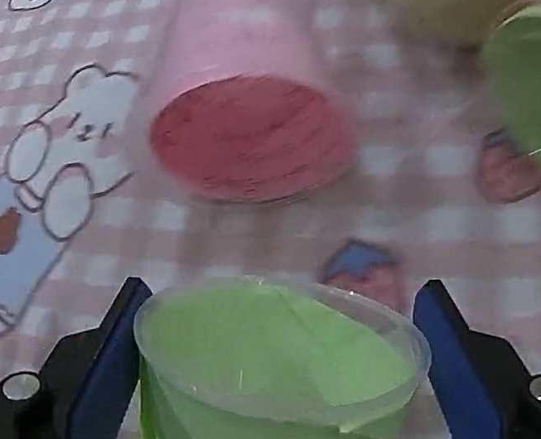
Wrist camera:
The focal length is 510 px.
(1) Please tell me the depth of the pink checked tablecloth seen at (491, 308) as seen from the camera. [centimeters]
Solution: Approximately 14.3cm.
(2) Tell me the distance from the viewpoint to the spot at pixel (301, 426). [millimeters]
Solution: Approximately 82mm.
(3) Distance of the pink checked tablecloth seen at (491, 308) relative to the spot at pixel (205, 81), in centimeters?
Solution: Approximately 10.6cm.
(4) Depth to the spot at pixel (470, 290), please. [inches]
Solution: Approximately 5.8in.
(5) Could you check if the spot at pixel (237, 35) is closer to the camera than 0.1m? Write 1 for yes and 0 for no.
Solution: 0
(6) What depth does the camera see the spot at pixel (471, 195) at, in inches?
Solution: Approximately 6.3in.
